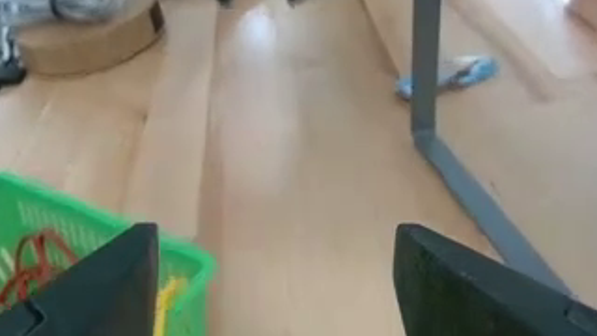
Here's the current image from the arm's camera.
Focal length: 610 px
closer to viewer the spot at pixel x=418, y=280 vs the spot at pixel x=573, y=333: The spot at pixel x=573, y=333
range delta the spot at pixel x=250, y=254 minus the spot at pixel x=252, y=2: -28.5 cm
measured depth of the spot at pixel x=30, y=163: 41.3 cm
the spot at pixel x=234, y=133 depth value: 40.9 cm
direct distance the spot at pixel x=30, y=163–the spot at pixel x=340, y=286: 24.9 cm
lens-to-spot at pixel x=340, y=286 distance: 28.9 cm
